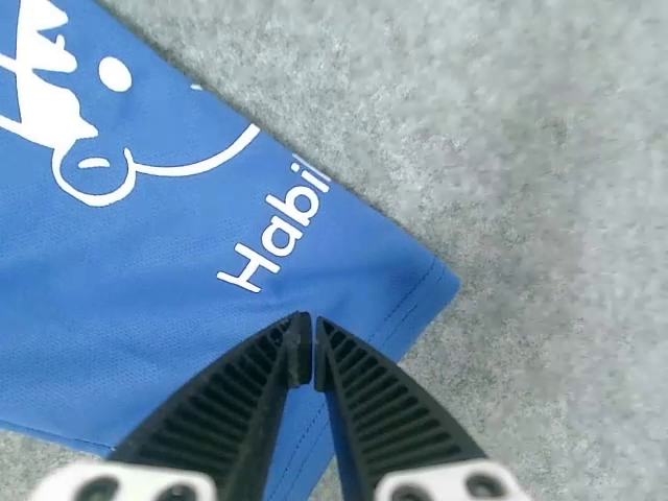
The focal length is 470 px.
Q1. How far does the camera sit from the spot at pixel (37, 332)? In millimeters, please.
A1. 182 millimeters

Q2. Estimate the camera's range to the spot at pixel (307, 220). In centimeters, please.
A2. 19.8 centimeters

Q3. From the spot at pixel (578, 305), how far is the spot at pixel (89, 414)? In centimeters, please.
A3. 23.6 centimeters

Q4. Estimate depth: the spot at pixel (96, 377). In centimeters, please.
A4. 19.0 centimeters

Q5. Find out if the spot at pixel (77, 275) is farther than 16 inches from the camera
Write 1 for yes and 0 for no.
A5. 0

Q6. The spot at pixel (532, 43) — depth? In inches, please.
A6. 8.3 inches

